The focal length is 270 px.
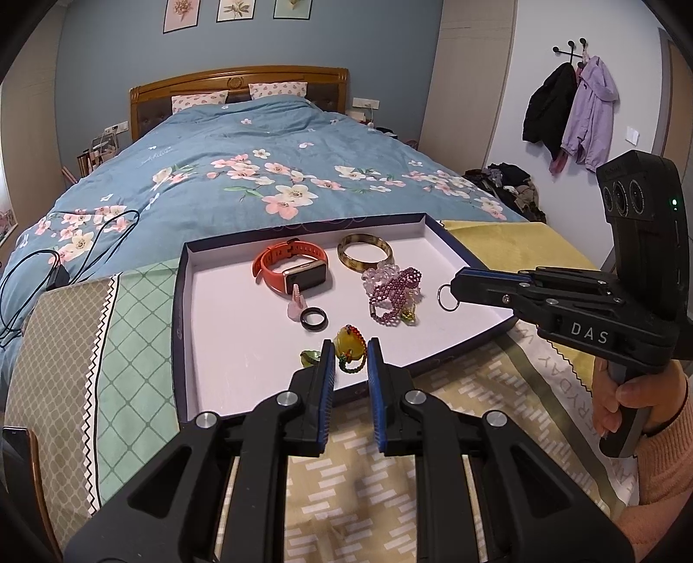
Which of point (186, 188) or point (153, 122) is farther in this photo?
point (153, 122)

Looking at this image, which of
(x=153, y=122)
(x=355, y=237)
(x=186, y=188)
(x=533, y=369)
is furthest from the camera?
(x=153, y=122)

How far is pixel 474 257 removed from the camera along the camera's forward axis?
27.8 centimetres

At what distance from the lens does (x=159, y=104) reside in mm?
1301

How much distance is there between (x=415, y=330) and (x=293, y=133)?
52.50 inches

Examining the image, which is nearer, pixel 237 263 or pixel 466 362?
pixel 466 362

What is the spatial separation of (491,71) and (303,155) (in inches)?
69.72

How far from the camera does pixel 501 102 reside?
1.41 metres

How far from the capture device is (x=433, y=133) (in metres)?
2.20

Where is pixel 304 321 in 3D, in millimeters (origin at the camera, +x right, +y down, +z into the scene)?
(-37, 35, 215)

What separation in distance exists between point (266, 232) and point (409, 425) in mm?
243

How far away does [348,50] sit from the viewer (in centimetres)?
162.6

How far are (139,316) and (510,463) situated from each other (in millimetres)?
279

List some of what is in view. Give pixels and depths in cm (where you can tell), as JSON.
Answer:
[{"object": "yellow beaded ring", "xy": [350, 346]}, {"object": "tray", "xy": [184, 328], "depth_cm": 18.2}, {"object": "silver split ring", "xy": [447, 297]}]

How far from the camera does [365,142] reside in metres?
1.15

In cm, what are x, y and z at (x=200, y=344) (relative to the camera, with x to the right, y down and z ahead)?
(-12.0, 5.2, 18.6)

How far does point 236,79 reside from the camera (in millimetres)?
1464

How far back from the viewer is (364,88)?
192.4 centimetres
